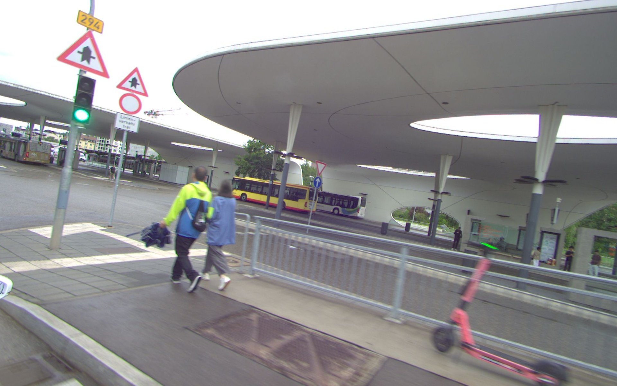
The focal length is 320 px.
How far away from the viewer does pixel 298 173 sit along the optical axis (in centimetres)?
5452

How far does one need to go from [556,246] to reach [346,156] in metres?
18.9

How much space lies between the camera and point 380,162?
32.8m

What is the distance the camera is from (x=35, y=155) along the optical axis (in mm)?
40747

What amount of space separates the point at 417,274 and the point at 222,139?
39.6 metres

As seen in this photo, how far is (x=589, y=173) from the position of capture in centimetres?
2113

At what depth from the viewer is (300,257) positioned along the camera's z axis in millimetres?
10442

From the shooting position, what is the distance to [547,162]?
11585mm

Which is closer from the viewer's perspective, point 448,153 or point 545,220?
point 448,153

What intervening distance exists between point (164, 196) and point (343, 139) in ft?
53.0

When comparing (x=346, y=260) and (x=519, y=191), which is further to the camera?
(x=519, y=191)

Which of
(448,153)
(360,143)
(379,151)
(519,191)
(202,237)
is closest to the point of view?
(202,237)

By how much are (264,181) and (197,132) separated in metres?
12.0

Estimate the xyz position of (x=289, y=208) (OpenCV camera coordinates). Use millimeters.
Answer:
(-2376, 772, 36948)

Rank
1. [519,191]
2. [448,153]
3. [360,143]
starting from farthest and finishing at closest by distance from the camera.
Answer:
[519,191] > [360,143] > [448,153]

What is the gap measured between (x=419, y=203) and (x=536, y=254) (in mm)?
24920

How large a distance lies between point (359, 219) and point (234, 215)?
39690mm

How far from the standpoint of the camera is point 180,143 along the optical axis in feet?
167

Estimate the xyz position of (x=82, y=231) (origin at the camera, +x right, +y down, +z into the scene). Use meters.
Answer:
(-5.74, 0.72, 8.01)

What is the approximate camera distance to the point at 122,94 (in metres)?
8.98

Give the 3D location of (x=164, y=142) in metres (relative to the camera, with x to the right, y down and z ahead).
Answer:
(-27.05, -10.51, 58.80)

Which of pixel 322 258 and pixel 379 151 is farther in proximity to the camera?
pixel 379 151

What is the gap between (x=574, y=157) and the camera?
18765mm
